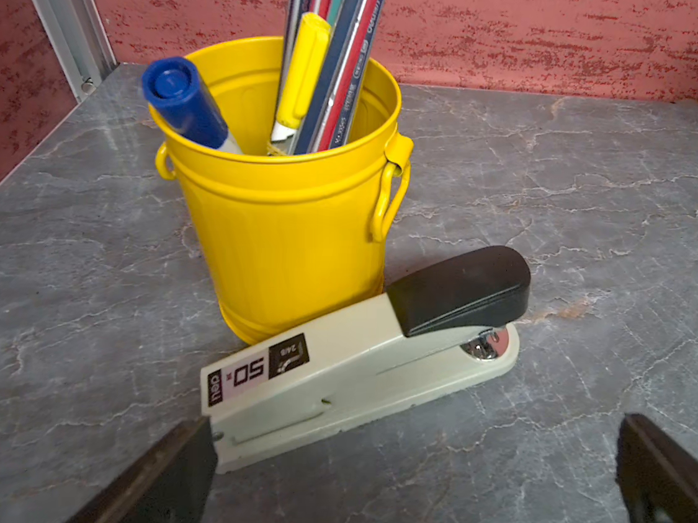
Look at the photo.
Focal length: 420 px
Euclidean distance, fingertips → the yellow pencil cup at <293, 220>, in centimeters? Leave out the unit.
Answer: 9
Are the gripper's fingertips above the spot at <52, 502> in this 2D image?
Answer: yes
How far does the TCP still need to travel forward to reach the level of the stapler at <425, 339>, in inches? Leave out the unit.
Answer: 3
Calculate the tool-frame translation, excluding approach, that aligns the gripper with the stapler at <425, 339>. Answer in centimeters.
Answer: 1 right, 4 down
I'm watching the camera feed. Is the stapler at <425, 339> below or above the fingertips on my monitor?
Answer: above
